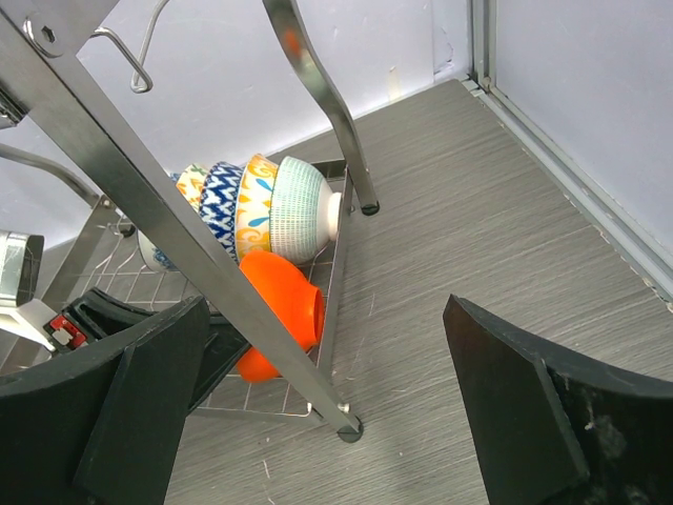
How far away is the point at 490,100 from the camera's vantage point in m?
0.585

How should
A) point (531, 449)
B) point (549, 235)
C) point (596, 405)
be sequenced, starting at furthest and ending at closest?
point (549, 235) > point (531, 449) > point (596, 405)

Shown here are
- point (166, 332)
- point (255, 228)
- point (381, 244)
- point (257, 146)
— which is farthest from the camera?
point (257, 146)

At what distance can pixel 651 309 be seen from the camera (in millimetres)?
350

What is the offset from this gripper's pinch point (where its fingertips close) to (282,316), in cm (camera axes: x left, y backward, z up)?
(3.5, -16.4, -2.7)

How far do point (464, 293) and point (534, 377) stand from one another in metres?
0.339

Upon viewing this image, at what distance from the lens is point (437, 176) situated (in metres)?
0.510

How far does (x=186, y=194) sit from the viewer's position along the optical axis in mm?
401

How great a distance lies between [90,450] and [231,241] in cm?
33.1

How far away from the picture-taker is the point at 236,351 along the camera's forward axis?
29.2cm

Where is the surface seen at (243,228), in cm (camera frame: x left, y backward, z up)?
(8.1, -38.2, 2.6)

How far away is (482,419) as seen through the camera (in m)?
0.115

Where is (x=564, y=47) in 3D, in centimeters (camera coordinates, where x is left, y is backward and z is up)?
(-25.8, -45.2, 23.2)

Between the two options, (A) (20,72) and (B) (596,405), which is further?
(A) (20,72)

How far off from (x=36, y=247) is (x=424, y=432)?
0.316 m

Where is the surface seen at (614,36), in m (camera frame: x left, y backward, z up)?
(-0.264, -0.380, 0.205)

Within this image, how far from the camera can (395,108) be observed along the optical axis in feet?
2.011

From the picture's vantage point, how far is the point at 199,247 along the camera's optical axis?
158 mm

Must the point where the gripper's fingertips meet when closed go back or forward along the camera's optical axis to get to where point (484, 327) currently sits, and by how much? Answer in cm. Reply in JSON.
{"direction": "back", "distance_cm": 3.7}

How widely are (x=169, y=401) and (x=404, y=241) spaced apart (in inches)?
14.92

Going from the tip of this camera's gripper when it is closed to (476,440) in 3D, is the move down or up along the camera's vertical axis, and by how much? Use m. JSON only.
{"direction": "down", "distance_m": 0.035}

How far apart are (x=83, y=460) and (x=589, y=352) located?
378 millimetres

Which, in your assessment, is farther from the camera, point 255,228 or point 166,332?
point 255,228

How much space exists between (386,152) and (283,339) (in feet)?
1.317

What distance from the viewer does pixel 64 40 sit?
0.359ft

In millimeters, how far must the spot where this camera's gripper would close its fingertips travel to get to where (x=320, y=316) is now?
210

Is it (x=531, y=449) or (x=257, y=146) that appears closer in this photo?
(x=531, y=449)
